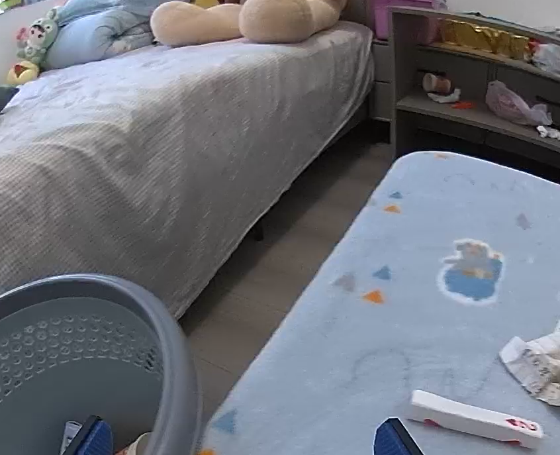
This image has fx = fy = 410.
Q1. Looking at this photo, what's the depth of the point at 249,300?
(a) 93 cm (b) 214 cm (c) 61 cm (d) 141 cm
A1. (a) 93 cm

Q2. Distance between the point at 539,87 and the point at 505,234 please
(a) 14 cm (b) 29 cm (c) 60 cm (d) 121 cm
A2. (d) 121 cm

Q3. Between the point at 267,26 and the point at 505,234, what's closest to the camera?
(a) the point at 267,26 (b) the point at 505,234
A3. (b) the point at 505,234

